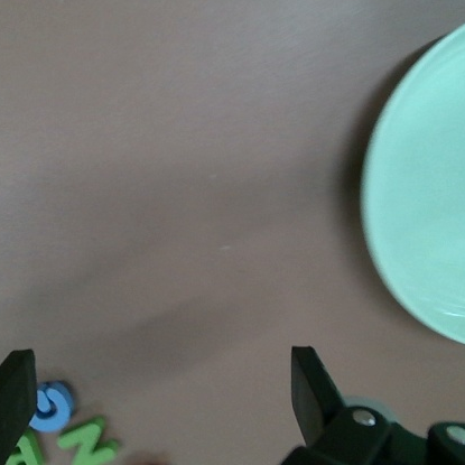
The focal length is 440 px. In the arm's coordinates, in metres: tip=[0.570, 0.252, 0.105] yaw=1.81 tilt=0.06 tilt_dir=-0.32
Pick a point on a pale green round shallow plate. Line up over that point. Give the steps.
Pale green round shallow plate: pixel (454, 185)
Where the gripper would land: (178, 263)
Error right in the image ≈ 0.166 m
Error up in the image ≈ 0.049 m
Image right, in the arm's axes = (cos(yaw), sin(yaw)) = (cos(1.81), sin(1.81)) = (-0.237, 0.972)
Image up, in the arm's axes = (-sin(yaw), cos(yaw)) = (-0.972, -0.237)
Move = error right × image right + error up × image up = 0.166 × (-0.237, 0.972) + 0.049 × (-0.972, -0.237) = (-0.087, 0.150) m
Target = tip + move = (0.570, 0.252) + (-0.087, 0.150) = (0.483, 0.402) m
Length of the move = √((-0.087)² + 0.150²) = 0.173 m
Lined up to begin with (within 0.02 m)? 0.173 ≥ 0.02, so no
